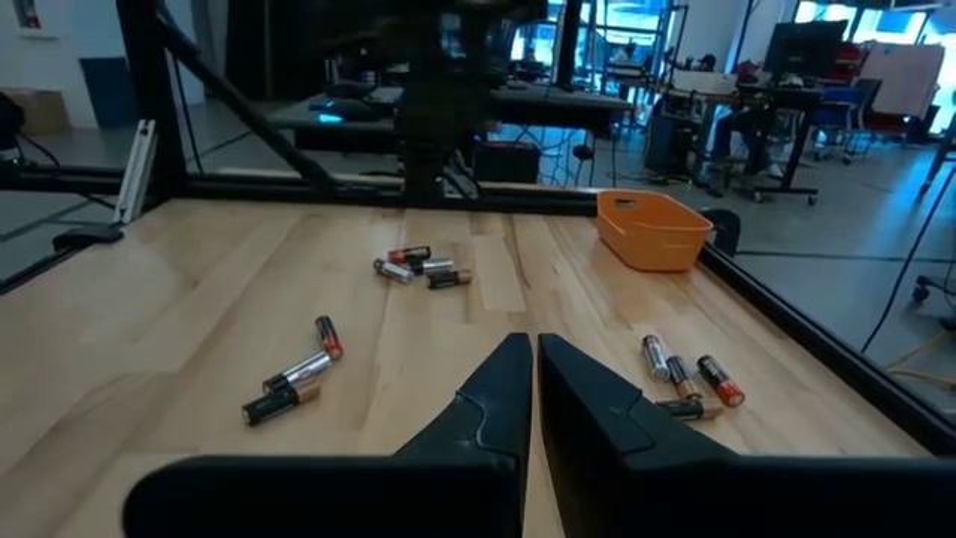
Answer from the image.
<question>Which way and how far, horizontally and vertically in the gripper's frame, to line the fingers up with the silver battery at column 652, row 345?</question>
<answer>5 inches right, then 6 inches down.</answer>
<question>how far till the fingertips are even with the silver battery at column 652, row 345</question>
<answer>10 inches.</answer>
